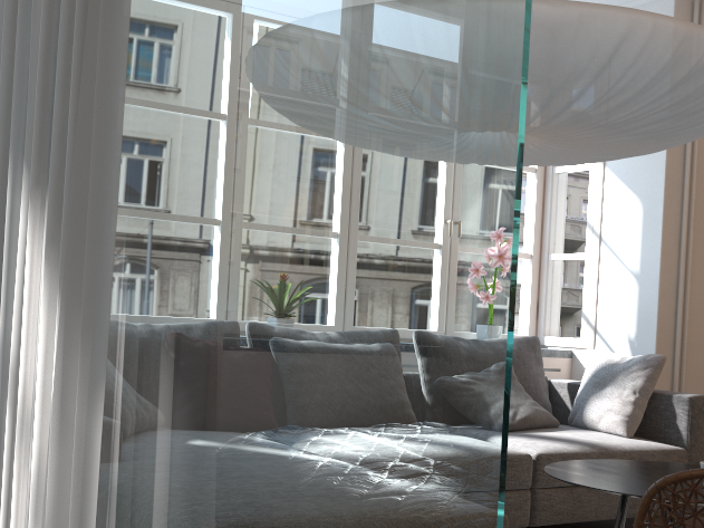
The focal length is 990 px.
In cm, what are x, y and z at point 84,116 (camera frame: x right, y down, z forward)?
(-51, -28, 193)

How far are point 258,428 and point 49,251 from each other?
0.85 m

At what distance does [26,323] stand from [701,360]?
13.7ft

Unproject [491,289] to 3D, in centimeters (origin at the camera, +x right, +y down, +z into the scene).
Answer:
(15, 3, 105)

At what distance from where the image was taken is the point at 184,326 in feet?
5.85

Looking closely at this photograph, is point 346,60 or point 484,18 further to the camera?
point 346,60

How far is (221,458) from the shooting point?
160cm

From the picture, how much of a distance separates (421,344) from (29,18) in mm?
1763

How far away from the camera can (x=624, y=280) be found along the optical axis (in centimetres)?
549

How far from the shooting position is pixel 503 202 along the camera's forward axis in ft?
3.43

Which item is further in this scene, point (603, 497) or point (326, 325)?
point (603, 497)

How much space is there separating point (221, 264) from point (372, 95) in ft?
1.63

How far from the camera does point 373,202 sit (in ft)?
4.15

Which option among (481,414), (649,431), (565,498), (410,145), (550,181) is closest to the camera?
(481,414)

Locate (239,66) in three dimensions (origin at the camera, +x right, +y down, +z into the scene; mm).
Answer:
(-186, -325, 1656)

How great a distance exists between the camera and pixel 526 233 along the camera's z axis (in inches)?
1314

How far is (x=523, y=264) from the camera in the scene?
1309 inches

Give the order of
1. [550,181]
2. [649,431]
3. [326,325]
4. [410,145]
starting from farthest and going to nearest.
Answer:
[550,181] > [649,431] > [326,325] > [410,145]

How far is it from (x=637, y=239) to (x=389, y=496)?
179 inches

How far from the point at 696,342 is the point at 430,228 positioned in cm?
467

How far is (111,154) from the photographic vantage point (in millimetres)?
1923

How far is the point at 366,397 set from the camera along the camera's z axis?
4.08 feet

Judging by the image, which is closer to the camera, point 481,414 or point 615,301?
point 481,414
